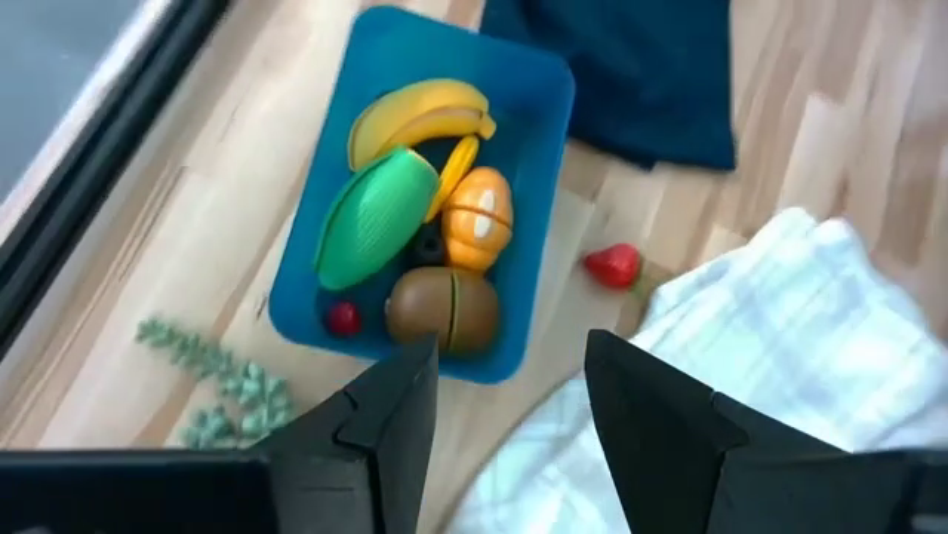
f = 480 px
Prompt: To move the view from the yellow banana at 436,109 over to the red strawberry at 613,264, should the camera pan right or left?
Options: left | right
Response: right

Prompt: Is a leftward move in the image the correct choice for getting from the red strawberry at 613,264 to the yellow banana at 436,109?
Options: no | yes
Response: yes

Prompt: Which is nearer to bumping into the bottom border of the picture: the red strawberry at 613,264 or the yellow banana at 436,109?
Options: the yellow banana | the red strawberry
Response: the red strawberry

